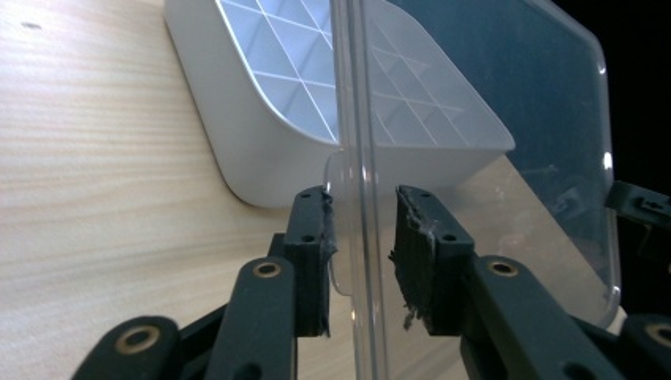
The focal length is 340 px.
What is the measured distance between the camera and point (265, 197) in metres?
0.220

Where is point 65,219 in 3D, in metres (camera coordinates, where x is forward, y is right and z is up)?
(0.164, -0.130, -0.014)

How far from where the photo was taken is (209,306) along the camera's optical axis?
0.178 m

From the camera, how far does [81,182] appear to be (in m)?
0.178

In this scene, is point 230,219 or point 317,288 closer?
point 317,288

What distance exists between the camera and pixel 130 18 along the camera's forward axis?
0.271 m

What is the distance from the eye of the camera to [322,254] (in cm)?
7.8

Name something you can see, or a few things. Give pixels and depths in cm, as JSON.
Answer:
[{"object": "tray", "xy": [261, 135], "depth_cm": 18.7}]

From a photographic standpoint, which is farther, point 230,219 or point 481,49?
point 230,219

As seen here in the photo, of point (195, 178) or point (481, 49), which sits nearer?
point (481, 49)

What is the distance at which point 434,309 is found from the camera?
0.255 ft

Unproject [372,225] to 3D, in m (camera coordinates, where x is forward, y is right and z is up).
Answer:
(0.095, 0.010, -0.010)

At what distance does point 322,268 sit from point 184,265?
133 millimetres

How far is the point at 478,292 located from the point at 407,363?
4.6cm

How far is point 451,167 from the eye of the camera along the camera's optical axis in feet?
0.551

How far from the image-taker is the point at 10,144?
0.557 feet

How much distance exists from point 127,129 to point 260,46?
0.133m

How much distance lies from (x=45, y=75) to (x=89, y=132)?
46mm
